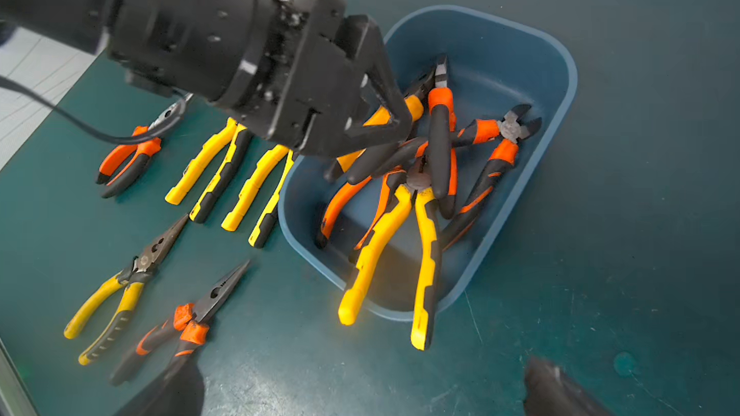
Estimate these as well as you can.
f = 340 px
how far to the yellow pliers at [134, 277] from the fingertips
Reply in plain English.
Measured from the fingertips, the yellow pliers at [134, 277] is 35.4 cm away.
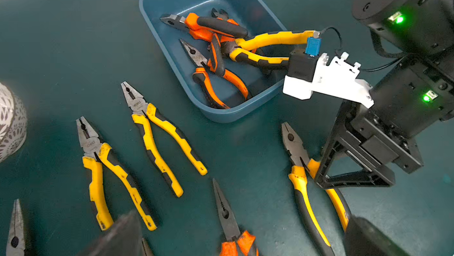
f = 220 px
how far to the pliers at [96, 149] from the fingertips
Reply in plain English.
Measured from the fingertips, the pliers at [96, 149] is 27.0 cm away.
